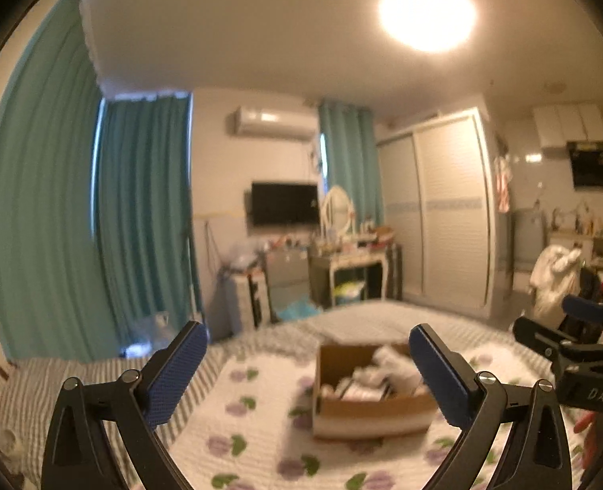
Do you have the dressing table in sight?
Yes
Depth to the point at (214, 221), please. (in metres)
It's roughly 2.11 metres from the lens.
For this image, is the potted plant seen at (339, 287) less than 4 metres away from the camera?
The camera can't see the potted plant from here.
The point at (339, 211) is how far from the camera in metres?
I'd say 2.68 metres.
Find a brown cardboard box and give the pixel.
(371, 414)
